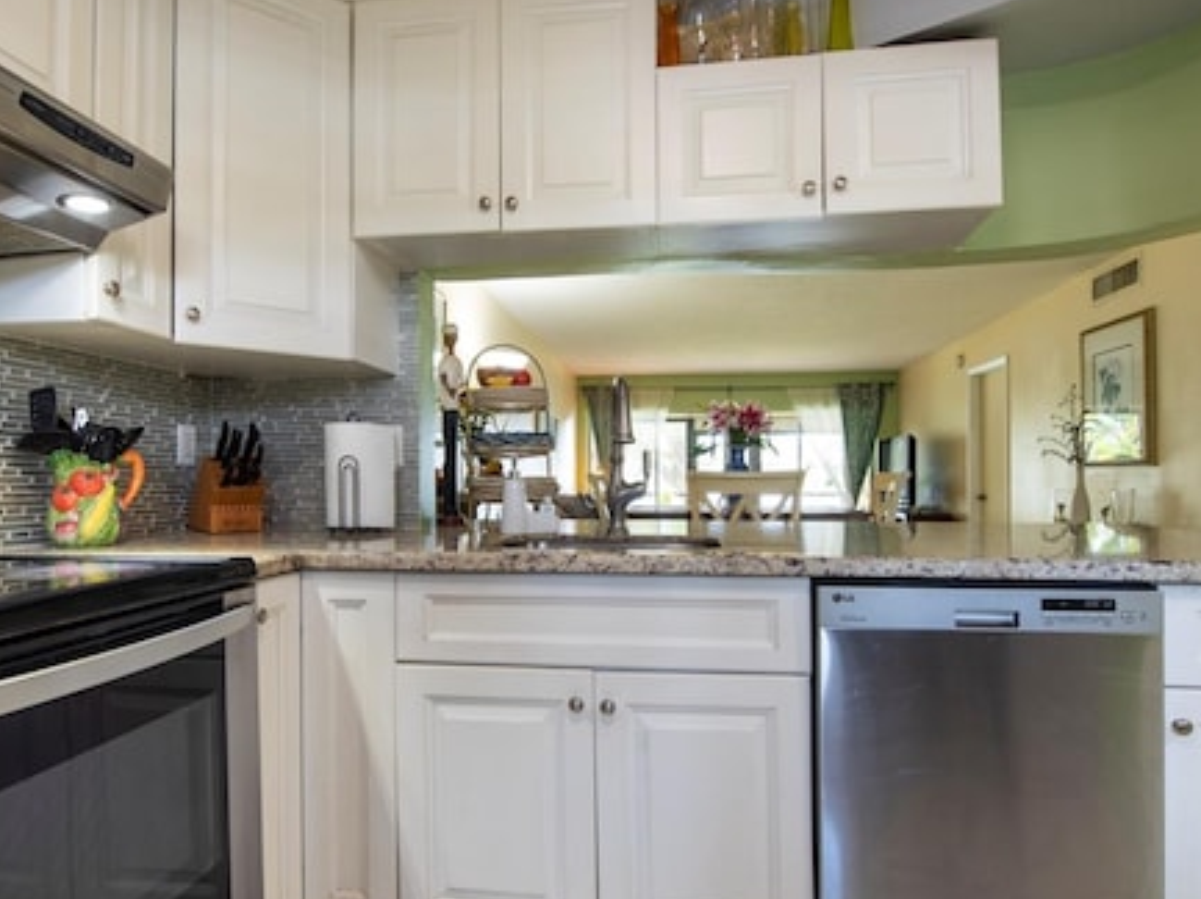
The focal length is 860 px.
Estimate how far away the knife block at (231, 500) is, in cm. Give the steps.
Endpoints: (212, 458), (212, 535)
Real size ≈ 19.3 cm
Size in pixels = 535 − 458 = 77 px
Distance = focal length × real size ÷ size in pixels = 860 × 19.3 ÷ 77 = 215.6 cm
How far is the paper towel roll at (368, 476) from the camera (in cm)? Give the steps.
Endpoints: (362, 420), (362, 531)
Real size ≈ 26.6 cm
Size in pixels = 531 − 420 = 111 px
Distance = focal length × real size ÷ size in pixels = 860 × 26.6 ÷ 111 = 206.1 cm
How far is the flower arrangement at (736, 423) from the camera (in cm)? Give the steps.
Endpoints: (708, 423), (771, 423)
Real size ≈ 32.3 cm
Size in pixels = 771 − 708 = 63 px
Distance = focal length × real size ÷ size in pixels = 860 × 32.3 ÷ 63 = 440.9 cm
